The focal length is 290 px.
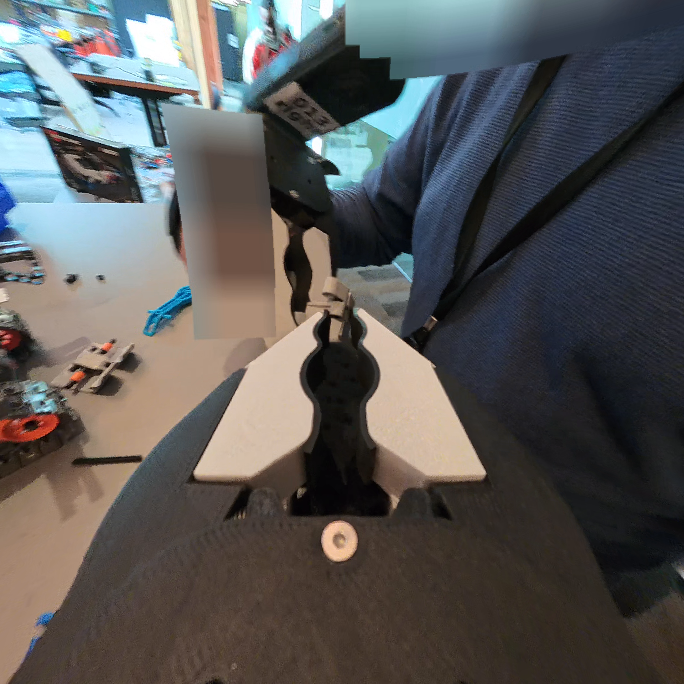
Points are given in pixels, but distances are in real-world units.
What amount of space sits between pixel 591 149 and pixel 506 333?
0.388ft

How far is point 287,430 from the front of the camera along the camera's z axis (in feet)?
0.24

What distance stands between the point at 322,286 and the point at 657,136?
7.52 inches

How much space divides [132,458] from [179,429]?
0.21m

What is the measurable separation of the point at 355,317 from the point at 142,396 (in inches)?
10.04

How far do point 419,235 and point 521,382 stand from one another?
0.18 m

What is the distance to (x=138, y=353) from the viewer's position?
12.13 inches

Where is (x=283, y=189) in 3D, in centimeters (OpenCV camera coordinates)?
(-3.6, -9.4, 17.8)

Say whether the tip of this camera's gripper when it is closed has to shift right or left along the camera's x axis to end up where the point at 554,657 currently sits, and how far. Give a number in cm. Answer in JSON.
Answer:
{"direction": "right", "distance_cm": 2.8}

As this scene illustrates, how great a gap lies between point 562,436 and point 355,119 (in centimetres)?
24.2

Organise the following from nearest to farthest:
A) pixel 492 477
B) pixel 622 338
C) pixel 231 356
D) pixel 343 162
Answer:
pixel 492 477 → pixel 622 338 → pixel 231 356 → pixel 343 162

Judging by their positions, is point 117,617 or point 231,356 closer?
point 117,617

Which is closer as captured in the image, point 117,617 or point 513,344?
point 117,617

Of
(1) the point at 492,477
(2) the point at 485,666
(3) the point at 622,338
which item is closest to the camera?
(2) the point at 485,666

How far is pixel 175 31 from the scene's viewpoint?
3.70 meters

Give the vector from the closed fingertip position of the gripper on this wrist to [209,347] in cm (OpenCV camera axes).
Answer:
(-15.2, 2.2, 17.7)

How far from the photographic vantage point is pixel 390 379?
9.0 centimetres

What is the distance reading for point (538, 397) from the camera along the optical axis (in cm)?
19.8

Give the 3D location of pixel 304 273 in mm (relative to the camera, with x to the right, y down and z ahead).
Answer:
(-24, -45, 189)

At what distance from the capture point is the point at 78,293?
35.7 centimetres

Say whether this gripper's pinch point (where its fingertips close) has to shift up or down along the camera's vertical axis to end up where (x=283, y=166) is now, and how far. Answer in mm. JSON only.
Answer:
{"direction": "up", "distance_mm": 96}

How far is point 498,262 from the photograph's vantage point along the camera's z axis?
0.22 meters

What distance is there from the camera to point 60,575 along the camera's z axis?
181 mm

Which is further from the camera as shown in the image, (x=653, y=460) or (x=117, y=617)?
(x=653, y=460)

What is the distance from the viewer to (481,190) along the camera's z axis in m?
0.23

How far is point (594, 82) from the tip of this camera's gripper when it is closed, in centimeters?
20.2

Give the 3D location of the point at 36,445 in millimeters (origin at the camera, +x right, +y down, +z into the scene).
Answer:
(-242, 82, 228)
